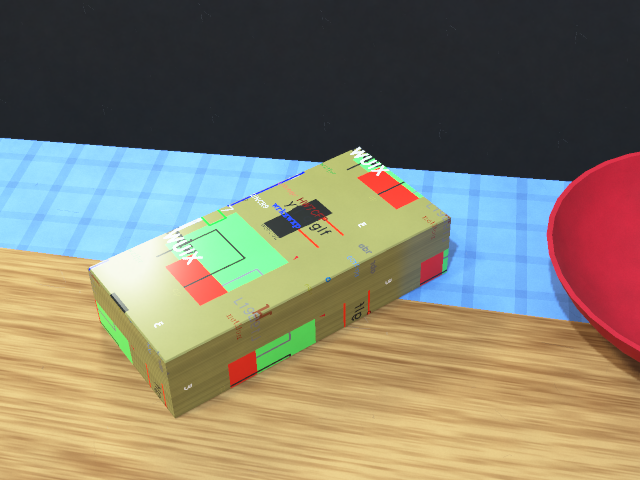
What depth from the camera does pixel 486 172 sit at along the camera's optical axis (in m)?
0.89

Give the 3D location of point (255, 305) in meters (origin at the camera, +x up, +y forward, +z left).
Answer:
(-0.033, 0.520, 0.033)

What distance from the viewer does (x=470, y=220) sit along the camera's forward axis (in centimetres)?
63.4

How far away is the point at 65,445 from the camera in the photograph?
0.51m

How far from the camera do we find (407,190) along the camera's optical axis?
58.8 cm

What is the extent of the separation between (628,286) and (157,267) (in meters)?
0.27

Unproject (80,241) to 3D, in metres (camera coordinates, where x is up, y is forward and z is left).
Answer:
(-0.001, 0.627, 0.147)

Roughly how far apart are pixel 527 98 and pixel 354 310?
0.34 meters

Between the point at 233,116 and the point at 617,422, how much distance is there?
18.90 inches

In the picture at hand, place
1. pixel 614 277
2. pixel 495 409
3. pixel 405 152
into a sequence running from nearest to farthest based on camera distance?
pixel 495 409, pixel 614 277, pixel 405 152

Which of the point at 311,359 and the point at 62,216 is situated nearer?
the point at 311,359

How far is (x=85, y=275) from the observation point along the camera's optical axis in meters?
0.60

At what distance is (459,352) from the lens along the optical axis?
0.55 meters

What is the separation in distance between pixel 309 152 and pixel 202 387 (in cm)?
41.3

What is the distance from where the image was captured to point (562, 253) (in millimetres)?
557

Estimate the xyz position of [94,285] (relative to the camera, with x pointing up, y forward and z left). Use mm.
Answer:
(-24, 548, 121)

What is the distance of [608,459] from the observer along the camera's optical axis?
1.627 feet

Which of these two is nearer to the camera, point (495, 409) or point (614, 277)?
point (495, 409)

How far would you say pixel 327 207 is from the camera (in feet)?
1.90

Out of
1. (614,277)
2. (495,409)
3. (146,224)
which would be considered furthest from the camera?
(146,224)

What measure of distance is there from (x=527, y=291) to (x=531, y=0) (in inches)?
11.25

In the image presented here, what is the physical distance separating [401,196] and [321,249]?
6.4 cm
